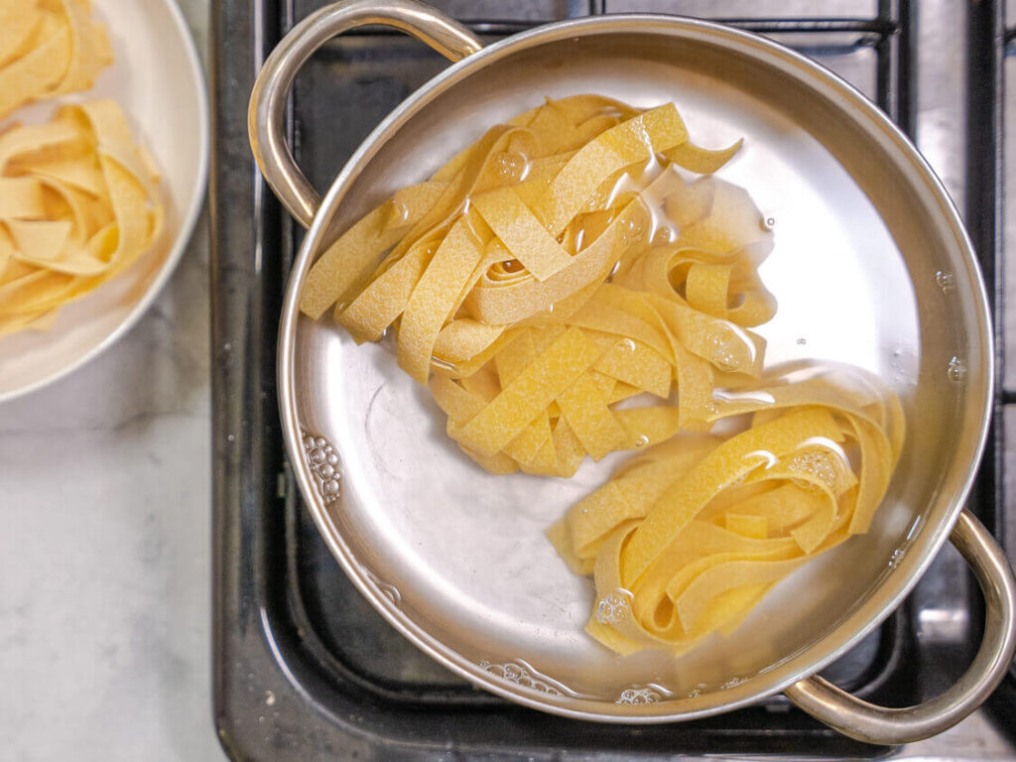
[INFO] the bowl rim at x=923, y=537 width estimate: 9.3 inches.
